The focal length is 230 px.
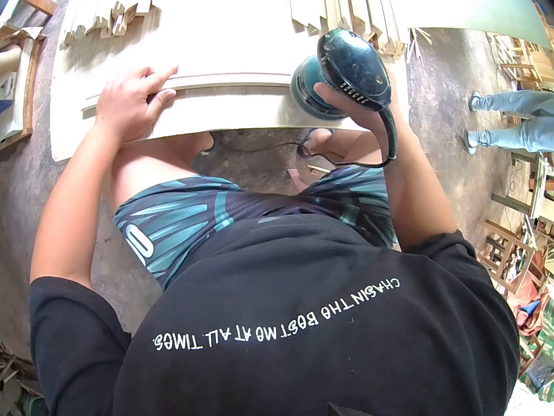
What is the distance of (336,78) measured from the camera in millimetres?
217

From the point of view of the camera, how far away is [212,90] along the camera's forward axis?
1.073ft

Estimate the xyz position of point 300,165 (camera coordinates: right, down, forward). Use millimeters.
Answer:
(100, -182, 954)

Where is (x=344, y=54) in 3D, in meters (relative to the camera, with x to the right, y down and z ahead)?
(0.076, -0.169, 0.200)

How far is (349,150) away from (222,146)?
0.529 m

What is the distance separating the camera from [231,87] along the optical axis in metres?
0.332

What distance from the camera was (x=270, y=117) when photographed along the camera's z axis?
0.363 m

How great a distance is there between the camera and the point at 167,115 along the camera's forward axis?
0.322 metres

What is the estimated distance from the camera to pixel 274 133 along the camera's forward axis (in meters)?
0.879

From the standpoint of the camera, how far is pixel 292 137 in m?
0.920

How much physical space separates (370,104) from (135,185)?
1.239 ft

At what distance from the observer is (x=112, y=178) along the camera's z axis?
324 millimetres

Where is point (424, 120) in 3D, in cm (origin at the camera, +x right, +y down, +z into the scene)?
(84.5, -50.6, 103.0)

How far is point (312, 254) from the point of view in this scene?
228 mm
